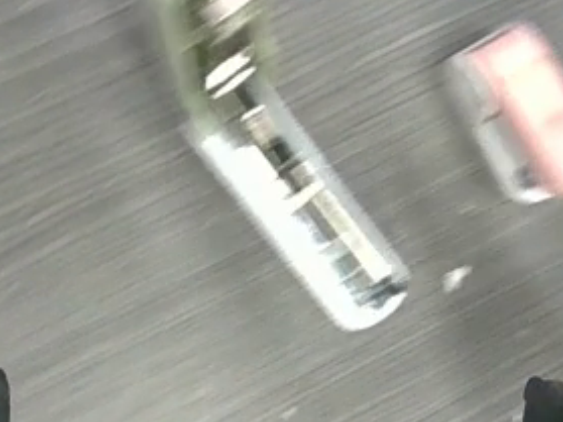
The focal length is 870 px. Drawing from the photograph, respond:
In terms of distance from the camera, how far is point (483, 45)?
0.32 m

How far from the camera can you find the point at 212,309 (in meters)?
0.32

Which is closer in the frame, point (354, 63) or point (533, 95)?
point (533, 95)

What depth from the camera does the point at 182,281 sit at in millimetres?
314

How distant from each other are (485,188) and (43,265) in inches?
6.62

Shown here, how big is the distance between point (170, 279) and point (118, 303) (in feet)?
0.07

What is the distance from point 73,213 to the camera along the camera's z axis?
305 mm

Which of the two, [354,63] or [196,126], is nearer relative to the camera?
[196,126]

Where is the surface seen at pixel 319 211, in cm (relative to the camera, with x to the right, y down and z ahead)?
(1.3, 0.0, 30.5)

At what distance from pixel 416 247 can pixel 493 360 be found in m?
0.06

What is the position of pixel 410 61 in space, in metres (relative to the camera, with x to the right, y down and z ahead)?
(0.048, -0.055, 0.332)

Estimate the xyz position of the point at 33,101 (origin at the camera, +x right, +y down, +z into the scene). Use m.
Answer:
(-0.085, -0.037, 0.302)

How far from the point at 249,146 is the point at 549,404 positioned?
179 millimetres

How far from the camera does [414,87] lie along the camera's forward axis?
332 mm

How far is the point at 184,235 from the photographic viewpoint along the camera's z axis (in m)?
0.31

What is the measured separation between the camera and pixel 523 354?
345mm

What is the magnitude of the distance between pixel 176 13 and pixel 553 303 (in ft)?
0.68

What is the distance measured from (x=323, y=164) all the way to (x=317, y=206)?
0.01m

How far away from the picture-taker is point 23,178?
0.990ft

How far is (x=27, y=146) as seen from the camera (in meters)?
0.30

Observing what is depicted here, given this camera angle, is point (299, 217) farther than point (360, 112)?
No
